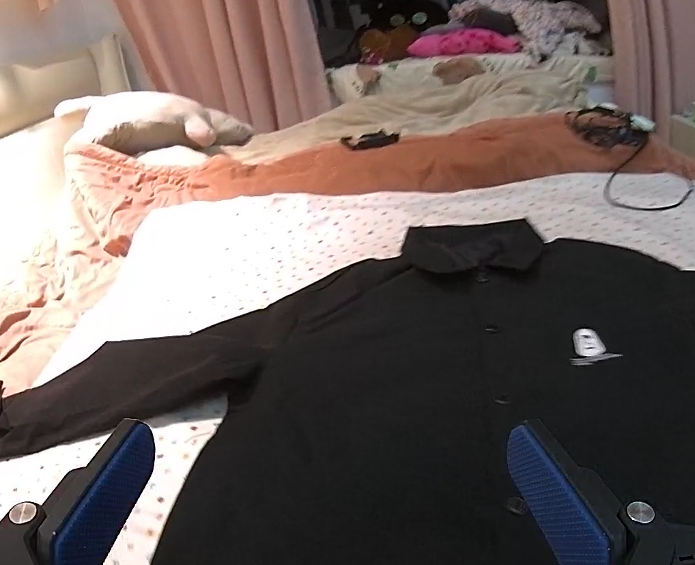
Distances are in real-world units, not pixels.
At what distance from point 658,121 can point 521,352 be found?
1581 millimetres

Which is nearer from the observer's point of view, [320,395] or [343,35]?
[320,395]

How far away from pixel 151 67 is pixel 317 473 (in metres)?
1.753

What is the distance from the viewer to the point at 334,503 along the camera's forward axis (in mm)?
243

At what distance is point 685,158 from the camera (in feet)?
2.484

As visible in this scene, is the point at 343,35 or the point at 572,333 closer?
the point at 572,333

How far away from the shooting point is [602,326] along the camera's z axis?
0.341 meters

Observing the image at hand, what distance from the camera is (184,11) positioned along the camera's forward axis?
4.458 ft

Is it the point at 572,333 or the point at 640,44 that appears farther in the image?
the point at 640,44

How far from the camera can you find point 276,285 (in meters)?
0.572

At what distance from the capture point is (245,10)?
1.363 meters

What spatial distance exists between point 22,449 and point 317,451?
1.025 ft

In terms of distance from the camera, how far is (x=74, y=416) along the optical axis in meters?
0.364

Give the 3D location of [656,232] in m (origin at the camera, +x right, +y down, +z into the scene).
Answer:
(0.448, -0.079, 0.512)

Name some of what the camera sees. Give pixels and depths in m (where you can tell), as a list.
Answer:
- black long-sleeved button shirt (405, 456): 0.268 m
- black cable (609, 130)
- dotted white sheet (269, 236)

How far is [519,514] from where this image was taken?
21.1 cm

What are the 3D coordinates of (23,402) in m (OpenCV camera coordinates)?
(-0.377, 0.135, 0.390)

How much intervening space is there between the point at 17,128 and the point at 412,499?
5.001ft
